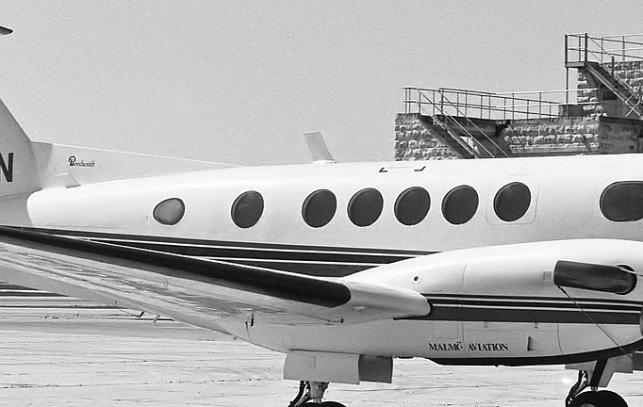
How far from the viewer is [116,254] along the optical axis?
15741 mm

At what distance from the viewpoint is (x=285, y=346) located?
57.3 feet

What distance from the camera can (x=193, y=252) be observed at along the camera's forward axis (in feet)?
64.3

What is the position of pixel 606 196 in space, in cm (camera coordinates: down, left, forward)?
(-7, -296, 1741)

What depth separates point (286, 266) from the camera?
1902 cm

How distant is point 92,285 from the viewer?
18045 mm

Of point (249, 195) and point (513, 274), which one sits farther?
point (249, 195)

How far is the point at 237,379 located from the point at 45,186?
10.6m

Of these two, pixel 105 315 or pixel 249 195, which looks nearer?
pixel 249 195

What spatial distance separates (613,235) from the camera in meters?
17.2

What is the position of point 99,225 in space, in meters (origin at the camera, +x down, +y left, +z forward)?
(0.27, 2.69, 20.36)

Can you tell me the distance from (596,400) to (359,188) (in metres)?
3.73

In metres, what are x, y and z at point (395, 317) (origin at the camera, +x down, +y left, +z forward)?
(1.13, -0.73, 16.64)

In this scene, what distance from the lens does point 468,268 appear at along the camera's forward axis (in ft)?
54.2

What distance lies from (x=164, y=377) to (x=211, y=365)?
432 cm

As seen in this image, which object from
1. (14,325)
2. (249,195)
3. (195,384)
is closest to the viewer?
(249,195)

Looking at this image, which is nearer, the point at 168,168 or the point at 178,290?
the point at 178,290

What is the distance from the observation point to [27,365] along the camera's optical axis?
1359 inches

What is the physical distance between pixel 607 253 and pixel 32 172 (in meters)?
8.42

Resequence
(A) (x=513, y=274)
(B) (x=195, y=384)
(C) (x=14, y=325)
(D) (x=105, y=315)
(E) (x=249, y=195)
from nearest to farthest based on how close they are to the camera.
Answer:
(A) (x=513, y=274) → (E) (x=249, y=195) → (B) (x=195, y=384) → (C) (x=14, y=325) → (D) (x=105, y=315)

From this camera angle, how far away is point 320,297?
52.7ft

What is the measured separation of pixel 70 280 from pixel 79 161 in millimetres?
3485

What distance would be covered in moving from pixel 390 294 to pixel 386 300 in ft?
0.31
